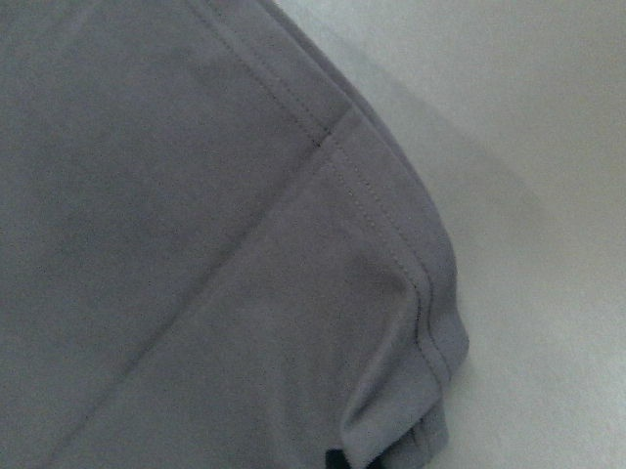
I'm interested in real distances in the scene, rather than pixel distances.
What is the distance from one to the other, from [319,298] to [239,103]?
0.091 metres

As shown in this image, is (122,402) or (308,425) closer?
(308,425)

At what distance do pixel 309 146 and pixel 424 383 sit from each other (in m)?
0.107

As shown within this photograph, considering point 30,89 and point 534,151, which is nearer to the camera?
point 534,151

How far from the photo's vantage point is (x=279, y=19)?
0.187m

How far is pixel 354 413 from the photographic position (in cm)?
16.0

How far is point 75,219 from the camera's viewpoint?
21.8 centimetres

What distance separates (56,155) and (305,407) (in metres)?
0.166

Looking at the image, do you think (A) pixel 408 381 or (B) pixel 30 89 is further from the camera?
(B) pixel 30 89

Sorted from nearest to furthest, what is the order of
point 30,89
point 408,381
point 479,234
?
point 408,381 < point 479,234 < point 30,89

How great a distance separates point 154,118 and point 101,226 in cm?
5.7

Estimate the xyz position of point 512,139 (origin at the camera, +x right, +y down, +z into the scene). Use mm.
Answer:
(82, -39, 187)

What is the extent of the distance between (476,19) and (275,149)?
0.097m

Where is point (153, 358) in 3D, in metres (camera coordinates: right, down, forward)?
(-0.083, 0.064, 0.232)

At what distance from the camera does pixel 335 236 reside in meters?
0.186

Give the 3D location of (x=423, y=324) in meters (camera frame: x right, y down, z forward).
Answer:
(0.042, 0.035, 0.173)

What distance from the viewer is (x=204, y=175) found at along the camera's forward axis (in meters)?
0.200

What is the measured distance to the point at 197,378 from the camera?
8.43 inches

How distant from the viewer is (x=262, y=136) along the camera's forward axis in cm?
19.5

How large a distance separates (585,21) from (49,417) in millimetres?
300

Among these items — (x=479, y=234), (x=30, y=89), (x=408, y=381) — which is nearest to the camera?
(x=408, y=381)

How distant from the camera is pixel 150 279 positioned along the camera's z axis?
0.219m

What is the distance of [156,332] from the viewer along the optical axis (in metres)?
0.226
